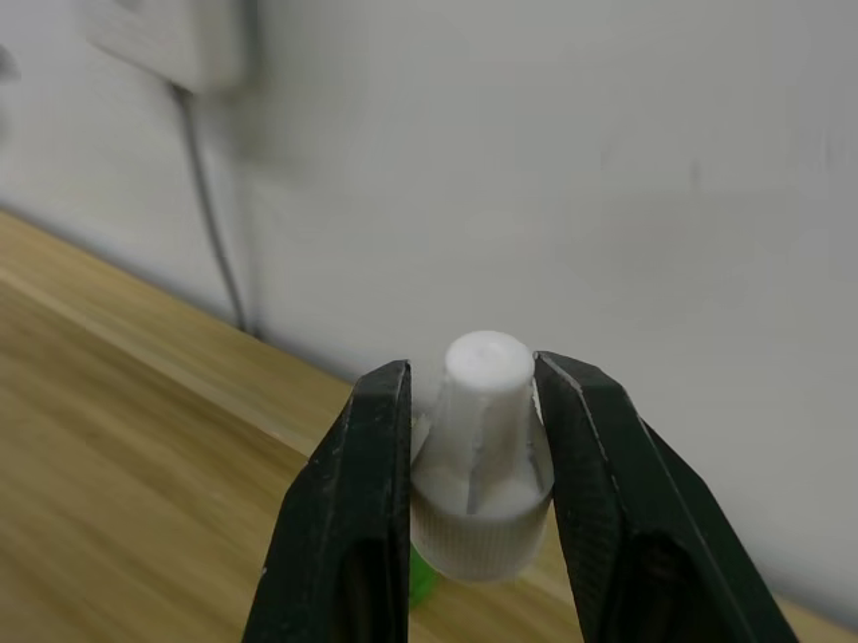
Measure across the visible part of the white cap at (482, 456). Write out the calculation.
Real span ≈ 4.3 cm
Edge pixels: (479, 581), (486, 332)
Apparent span = √((486 - 479)² + (581 - 332)²) = 249 px
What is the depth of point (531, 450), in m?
0.085
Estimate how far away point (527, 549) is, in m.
0.090
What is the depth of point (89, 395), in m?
0.296
